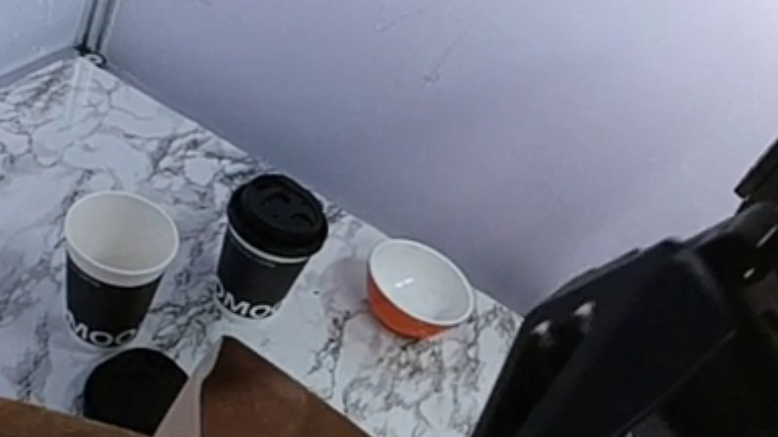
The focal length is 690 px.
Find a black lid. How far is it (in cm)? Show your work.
Position in the image: (276, 215)
Edge pixels: (233, 193), (324, 238)
Apparent size = sqrt((324 - 233)^2 + (238 - 193)^2) = 102 px
Actual size: about 8.5 cm
Distance = focal length * actual size / apparent size = 690 * 8.5 / 102 = 57.5 cm
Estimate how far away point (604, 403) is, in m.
0.117
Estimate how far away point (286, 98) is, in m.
0.814
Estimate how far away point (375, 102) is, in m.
0.795
